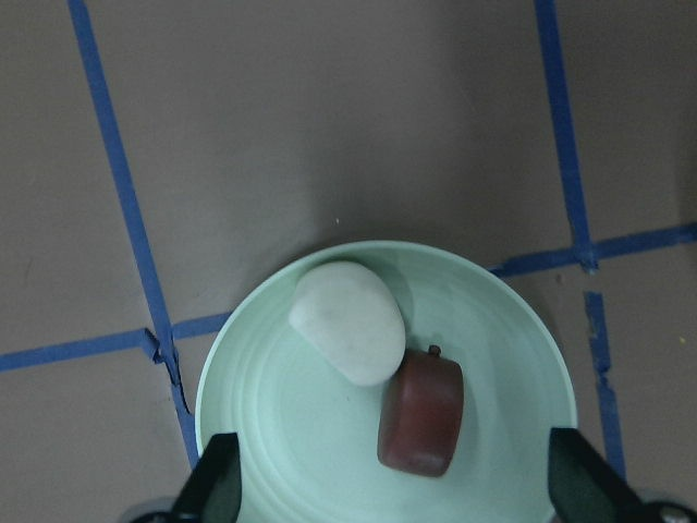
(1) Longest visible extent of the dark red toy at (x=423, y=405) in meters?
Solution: 0.063 m
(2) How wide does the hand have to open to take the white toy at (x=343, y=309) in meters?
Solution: 0.063 m
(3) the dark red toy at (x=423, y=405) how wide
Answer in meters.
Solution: 0.040 m
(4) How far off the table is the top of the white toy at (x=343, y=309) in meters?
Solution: 0.046 m
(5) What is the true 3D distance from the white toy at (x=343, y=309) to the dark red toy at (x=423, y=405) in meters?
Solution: 0.059 m
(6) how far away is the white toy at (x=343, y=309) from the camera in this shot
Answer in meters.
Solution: 0.242 m
